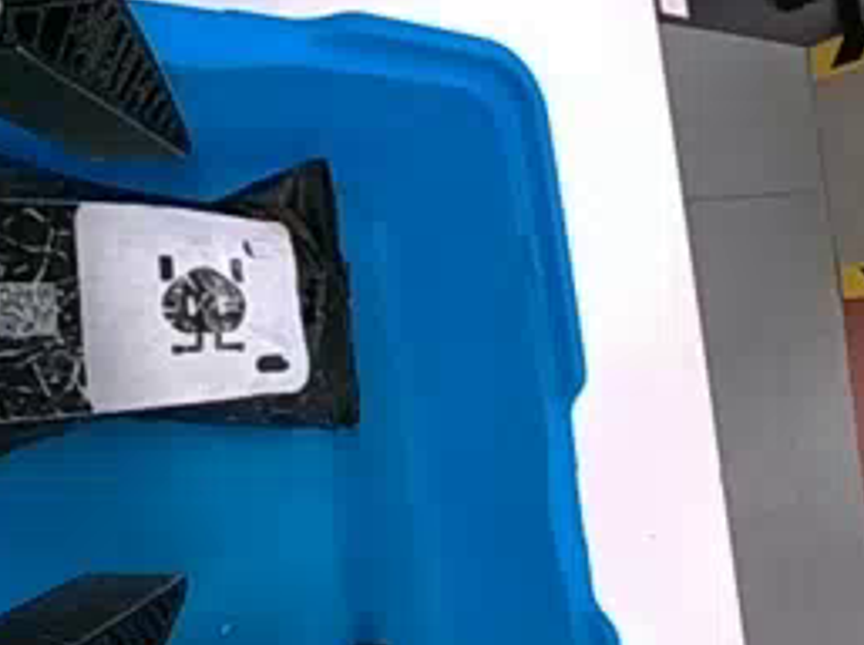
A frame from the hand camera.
(1) To grasp the white label @ (189, 280), what opening width is needed?
Solution: about 6.3 centimetres
(2) How far away from the viewer does the white label @ (189, 280) sit?
Solution: about 20.7 centimetres
